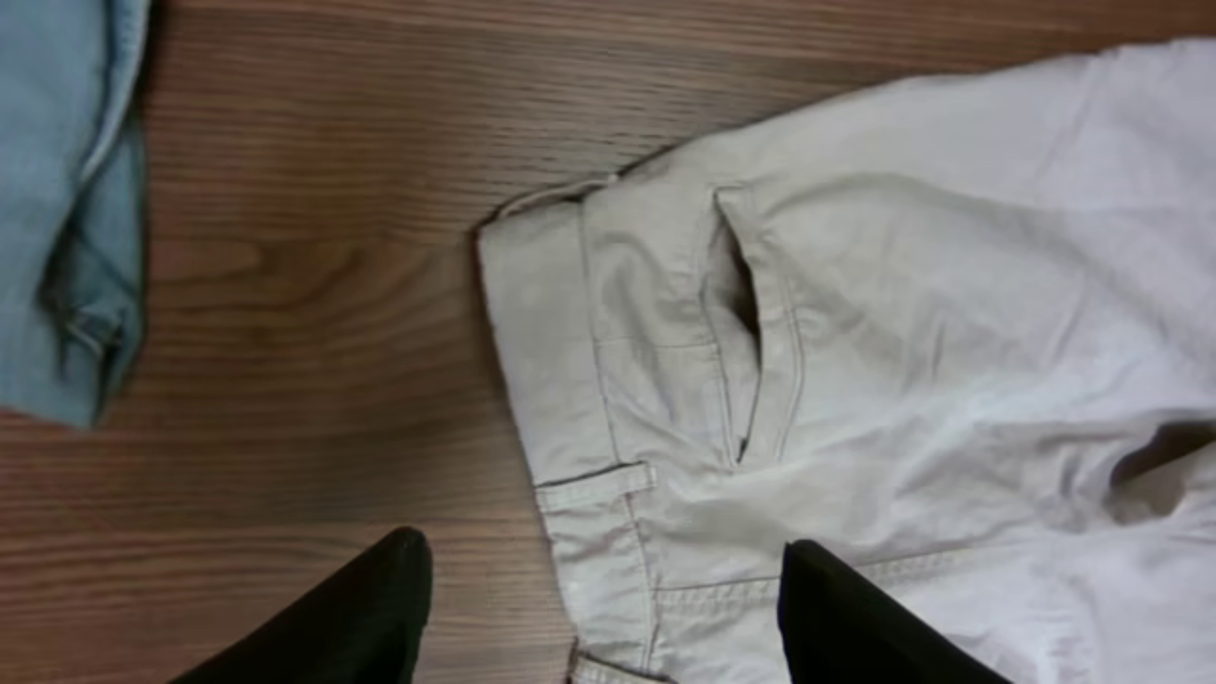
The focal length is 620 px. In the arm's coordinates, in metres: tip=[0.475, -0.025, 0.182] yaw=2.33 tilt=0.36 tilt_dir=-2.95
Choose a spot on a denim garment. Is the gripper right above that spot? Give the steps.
Denim garment: at (69, 38)
Going straight down, the gripper lands at: (525, 352)
Error right in the picture ≈ -0.144 m
Error up in the picture ≈ 0.110 m
Picture right, in the arm's axes = (cos(yaw), sin(yaw)) = (cos(2.33), sin(2.33)) = (-0.688, 0.725)
Picture up, in the arm's axes = (-sin(yaw), cos(yaw)) = (-0.725, -0.688)
Move = error right * picture right + error up * picture up = -0.144 * (-0.688, 0.725) + 0.110 * (-0.725, -0.688) = (0.019, -0.180) m
Target = tip + move = (0.475, -0.025) + (0.019, -0.180) = (0.494, -0.205) m
Length of the move = sqrt(0.019^2 + (-0.180)^2) = 0.181 m
Lined up (within 0.02 m)? 0.181 >= 0.02, so no
